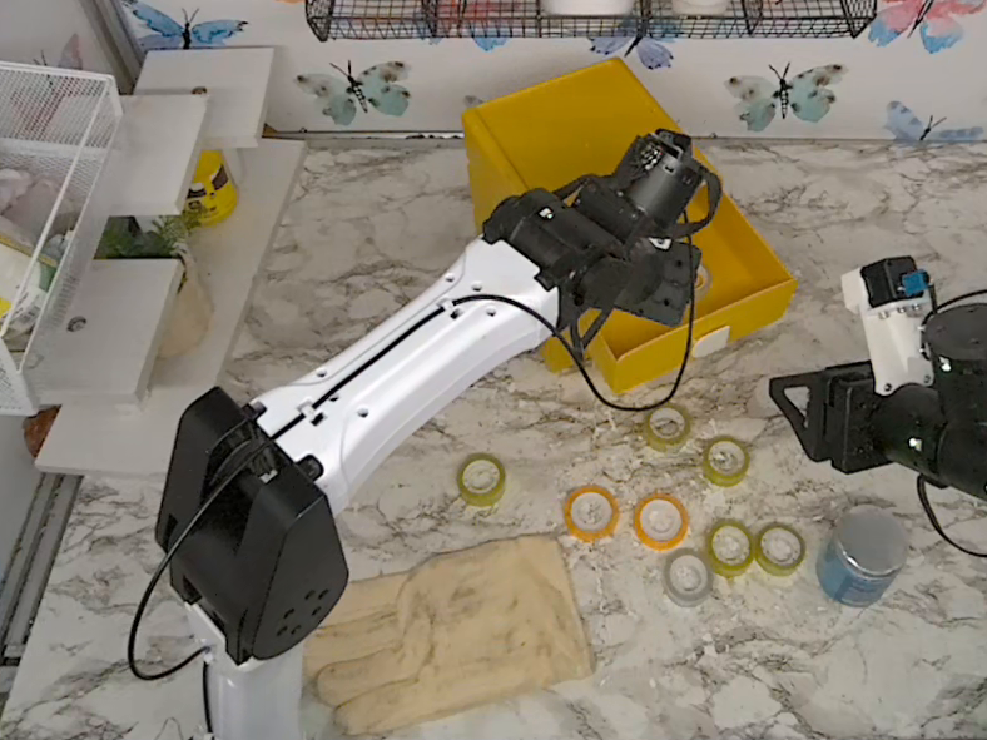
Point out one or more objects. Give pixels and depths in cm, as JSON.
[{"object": "white stepped shelf", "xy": [179, 226], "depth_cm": 97.9}, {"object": "blue tin can", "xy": [863, 554], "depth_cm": 81.2}, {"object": "small green plant", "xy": [123, 236], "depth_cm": 98.8}, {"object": "yellow toy figure", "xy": [217, 197], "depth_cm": 110.1}]
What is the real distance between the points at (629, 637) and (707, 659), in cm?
7.1
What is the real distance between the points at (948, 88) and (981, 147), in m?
0.11
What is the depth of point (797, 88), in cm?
121.2
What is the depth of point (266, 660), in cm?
49.7
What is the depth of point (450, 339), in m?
0.53
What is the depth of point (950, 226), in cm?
115.6
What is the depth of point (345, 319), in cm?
106.8
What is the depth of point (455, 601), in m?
0.86
